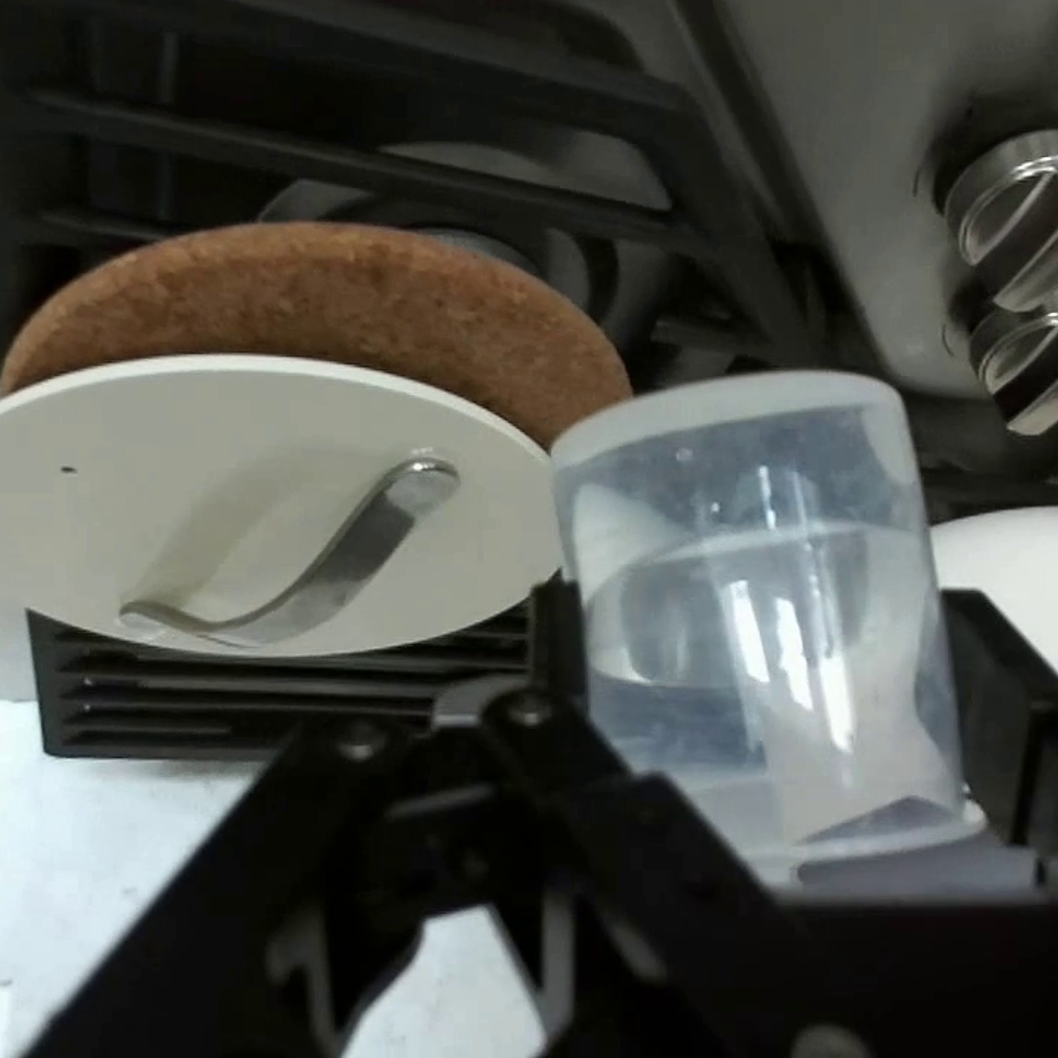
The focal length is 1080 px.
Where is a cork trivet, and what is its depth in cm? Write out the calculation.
Position in the image: (344, 296)
Opposite edges: (52, 296), (615, 351)
Size in pixels = √((615 - 52)² + (351 - 296)²) = 566 px
True size ≈ 14.3 cm
Depth = focal length × true size / size in pixels = 1080 × 14.3 / 566 = 27.3 cm
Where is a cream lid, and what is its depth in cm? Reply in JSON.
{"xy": [241, 498], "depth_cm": 32.9}
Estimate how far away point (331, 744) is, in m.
0.11
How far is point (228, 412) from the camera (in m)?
0.29
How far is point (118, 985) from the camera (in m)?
0.08
